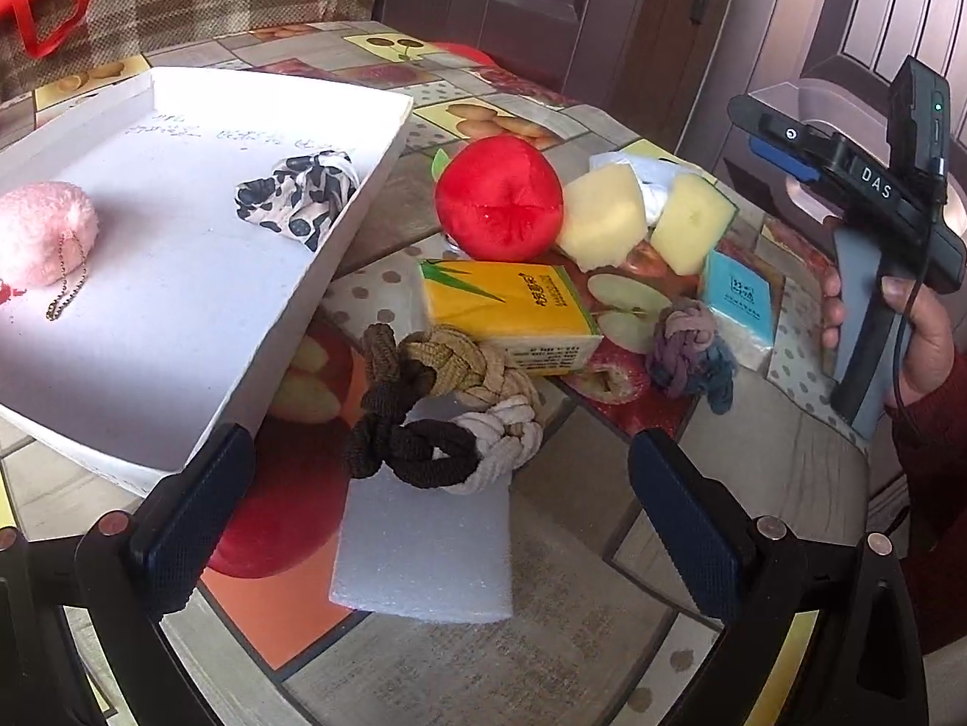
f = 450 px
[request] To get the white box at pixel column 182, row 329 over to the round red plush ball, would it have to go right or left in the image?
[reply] Right
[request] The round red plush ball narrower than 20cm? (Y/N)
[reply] Y
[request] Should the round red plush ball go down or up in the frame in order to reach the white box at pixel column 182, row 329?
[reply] Down
